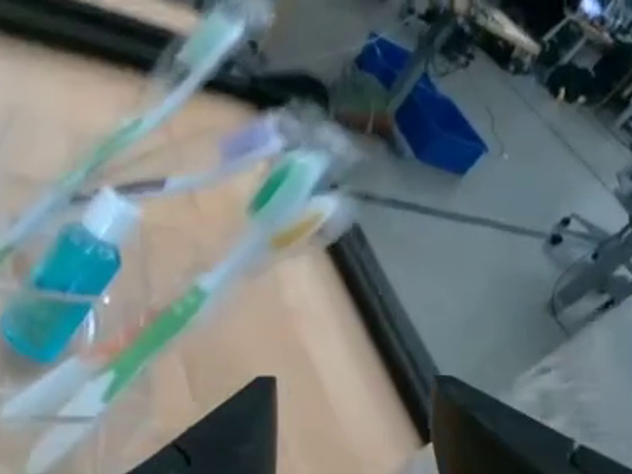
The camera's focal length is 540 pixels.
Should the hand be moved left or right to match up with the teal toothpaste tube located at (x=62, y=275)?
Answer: Going by the photo, left.
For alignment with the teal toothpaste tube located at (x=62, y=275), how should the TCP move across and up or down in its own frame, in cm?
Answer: The gripper should go 12.5 cm left and 2.3 cm down.
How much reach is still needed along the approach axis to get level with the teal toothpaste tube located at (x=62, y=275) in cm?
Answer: Around 15.1 cm forward.
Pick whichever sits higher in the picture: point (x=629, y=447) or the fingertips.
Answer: In the picture, the fingertips appear higher than point (x=629, y=447).
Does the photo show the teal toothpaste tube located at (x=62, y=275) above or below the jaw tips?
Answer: The teal toothpaste tube located at (x=62, y=275) appears above the jaw tips in the photo.
